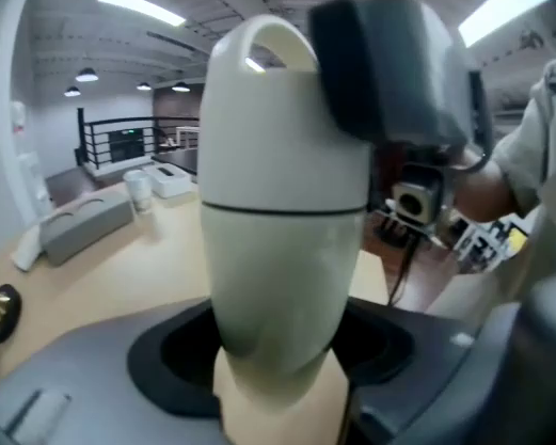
In the actual world, the spot at 269,303 is how far from the spot at 347,310? Answer in mm. A rough figure will do. Return JSON. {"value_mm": 54}
Given the spot at 371,310 and the spot at 367,273, return the one farther from the camera. Return JSON. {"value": "spot at 367,273"}
Tell me how far into the scene the spot at 255,275 sits, measured from the camera. Answer in mm. A rough figure will do. Return JSON. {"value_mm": 61}
Quick one: depth of the spot at 347,310? Answer in mm. A rough figure will do. Return JSON. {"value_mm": 86}
